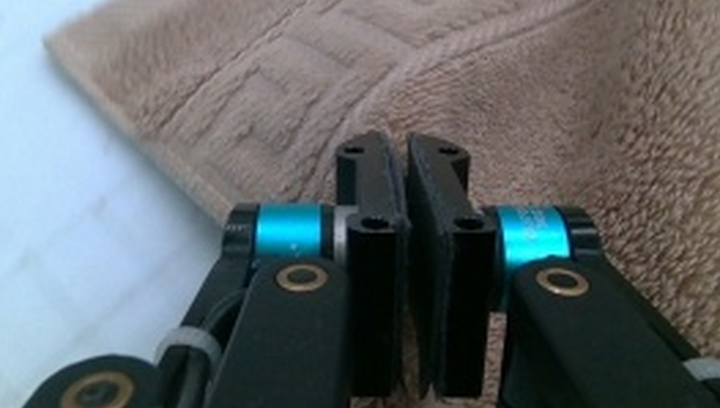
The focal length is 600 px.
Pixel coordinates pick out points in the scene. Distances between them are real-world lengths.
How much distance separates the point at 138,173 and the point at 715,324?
5.30 inches

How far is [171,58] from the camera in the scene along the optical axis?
16.2 cm

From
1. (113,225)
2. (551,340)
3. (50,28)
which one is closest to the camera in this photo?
(551,340)

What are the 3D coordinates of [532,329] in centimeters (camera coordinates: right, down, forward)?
(1.9, 1.4, 6.9)

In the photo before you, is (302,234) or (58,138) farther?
(58,138)

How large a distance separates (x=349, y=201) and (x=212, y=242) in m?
0.05

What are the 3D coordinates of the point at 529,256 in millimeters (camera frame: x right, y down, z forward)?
(23, 7, 83)

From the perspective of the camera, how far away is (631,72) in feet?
0.54

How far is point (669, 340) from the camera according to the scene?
0.225 feet

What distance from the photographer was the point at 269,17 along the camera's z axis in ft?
0.56

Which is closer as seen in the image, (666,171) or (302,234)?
(302,234)

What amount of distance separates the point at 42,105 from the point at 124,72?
0.02 m

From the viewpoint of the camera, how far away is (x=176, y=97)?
157mm

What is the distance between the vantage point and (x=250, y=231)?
0.09m

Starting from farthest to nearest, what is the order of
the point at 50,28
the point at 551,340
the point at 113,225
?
the point at 50,28 > the point at 113,225 > the point at 551,340

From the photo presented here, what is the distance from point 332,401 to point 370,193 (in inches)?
1.63

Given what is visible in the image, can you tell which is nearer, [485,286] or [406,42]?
[485,286]

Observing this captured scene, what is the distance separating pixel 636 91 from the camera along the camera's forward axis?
161mm

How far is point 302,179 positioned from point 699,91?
0.350 feet

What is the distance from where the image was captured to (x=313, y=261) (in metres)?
0.08

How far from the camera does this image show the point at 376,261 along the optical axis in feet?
0.27

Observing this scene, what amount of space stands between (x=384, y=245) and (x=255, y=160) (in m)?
0.07

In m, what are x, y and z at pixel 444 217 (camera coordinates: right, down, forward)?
(0.012, 0.002, 0.084)
